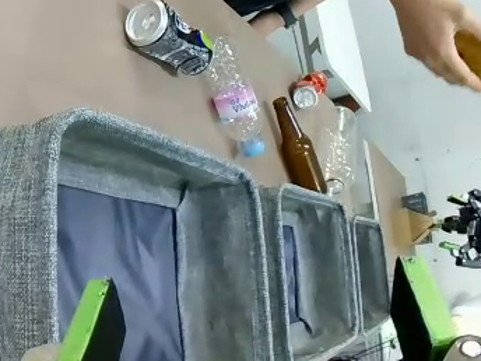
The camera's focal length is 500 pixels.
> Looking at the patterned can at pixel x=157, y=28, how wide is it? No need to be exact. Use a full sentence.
To grasp the patterned can at pixel x=157, y=28, the gripper must open about 5 cm.
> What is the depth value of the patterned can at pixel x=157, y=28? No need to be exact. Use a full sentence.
The camera sees the patterned can at pixel x=157, y=28 at a depth of 50 cm.
